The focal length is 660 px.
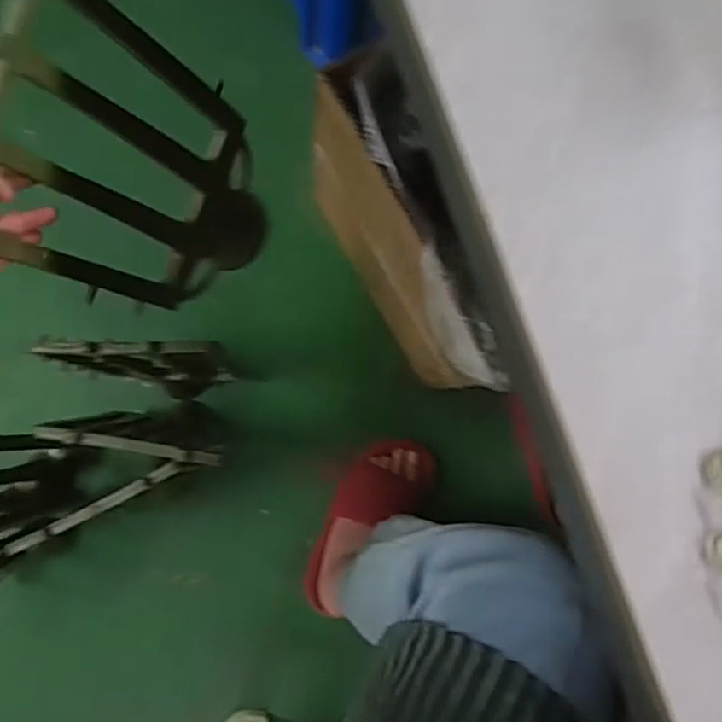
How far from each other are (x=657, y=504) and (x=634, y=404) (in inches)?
1.42

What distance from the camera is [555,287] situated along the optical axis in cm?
26.1

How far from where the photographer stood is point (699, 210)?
26.9 cm

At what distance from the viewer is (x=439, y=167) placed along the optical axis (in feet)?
0.89

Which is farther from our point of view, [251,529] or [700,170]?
[251,529]

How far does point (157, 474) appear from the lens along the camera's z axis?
0.63m

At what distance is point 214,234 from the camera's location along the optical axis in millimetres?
589

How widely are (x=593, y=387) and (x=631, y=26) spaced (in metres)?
0.14

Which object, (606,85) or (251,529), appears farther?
(251,529)

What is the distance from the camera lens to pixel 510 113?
0.26 metres

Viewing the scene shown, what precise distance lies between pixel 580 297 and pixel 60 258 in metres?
0.34

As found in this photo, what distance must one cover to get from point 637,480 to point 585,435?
0.02m

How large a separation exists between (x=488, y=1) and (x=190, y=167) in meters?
0.32

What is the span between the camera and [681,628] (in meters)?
0.26

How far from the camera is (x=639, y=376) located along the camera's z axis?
0.864 ft

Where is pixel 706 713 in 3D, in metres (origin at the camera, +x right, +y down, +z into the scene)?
(0.113, 0.120, 0.254)

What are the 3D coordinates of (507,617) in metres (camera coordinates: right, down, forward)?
(0.093, 0.174, 0.478)

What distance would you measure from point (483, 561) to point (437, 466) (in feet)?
1.39

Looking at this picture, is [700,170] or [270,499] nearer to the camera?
[700,170]

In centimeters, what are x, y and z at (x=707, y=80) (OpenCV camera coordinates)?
(12.3, -10.4, 27.1)

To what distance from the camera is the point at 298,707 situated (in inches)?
36.76
